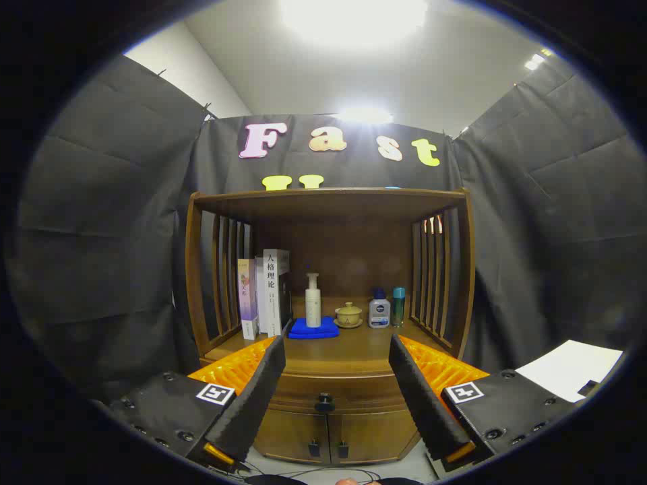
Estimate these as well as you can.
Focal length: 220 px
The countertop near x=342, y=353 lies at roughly 0.43m from the camera.
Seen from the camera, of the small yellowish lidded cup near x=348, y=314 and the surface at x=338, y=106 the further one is the surface at x=338, y=106.
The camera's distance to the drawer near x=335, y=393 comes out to 0.33m.
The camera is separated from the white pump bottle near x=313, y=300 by 0.60m.
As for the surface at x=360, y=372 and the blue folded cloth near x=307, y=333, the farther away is the blue folded cloth near x=307, y=333.
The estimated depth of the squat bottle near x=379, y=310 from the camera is 0.60m.
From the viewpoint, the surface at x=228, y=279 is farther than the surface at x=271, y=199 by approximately 0.14m.
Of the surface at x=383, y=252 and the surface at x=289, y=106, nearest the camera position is the surface at x=383, y=252.
